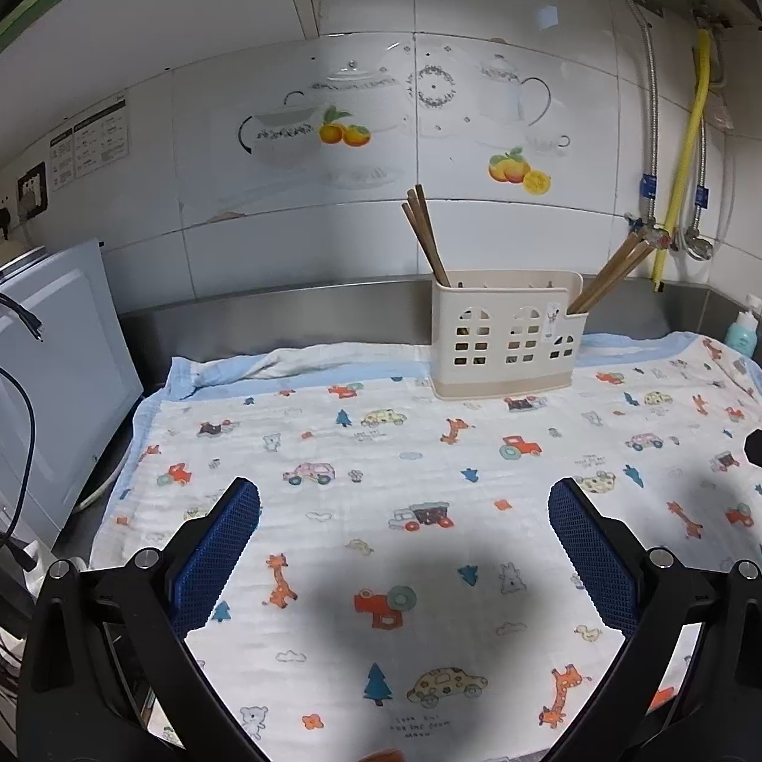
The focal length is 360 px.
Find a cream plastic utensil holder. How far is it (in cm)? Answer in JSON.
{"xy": [505, 334], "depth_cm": 39.4}
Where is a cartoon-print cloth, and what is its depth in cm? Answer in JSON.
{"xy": [404, 601], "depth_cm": 22.7}
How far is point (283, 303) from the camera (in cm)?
46.4
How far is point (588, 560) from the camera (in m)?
0.079
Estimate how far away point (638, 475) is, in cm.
31.1
